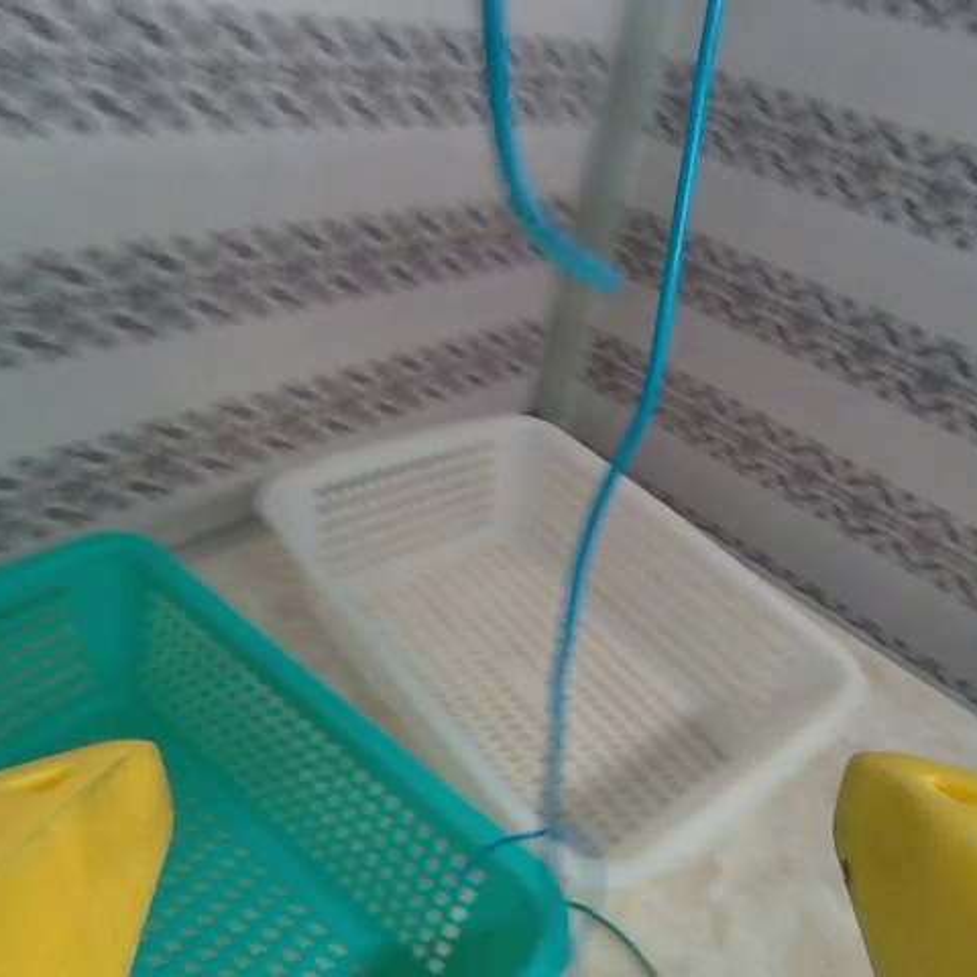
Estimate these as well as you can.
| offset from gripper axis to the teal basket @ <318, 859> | left 0.10 meters / down 0.29 meters |
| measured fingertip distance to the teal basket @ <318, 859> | 0.38 meters |
